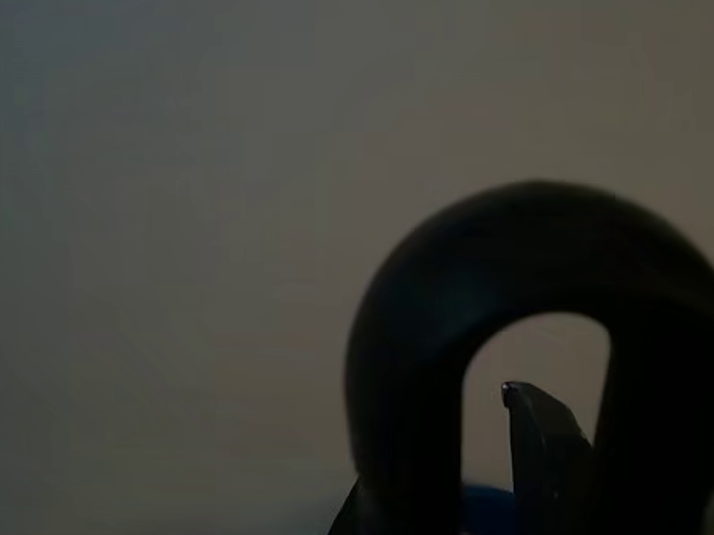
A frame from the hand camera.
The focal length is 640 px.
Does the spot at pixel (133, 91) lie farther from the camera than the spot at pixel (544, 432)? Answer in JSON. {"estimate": true}
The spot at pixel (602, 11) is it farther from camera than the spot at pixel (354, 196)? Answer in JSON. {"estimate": false}
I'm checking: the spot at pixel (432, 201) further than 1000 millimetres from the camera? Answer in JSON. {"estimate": false}
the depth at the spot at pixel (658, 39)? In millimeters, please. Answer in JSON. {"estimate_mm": 382}
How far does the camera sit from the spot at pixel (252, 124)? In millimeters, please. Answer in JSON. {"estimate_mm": 415}
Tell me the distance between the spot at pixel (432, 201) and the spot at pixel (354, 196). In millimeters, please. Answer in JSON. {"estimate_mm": 54}
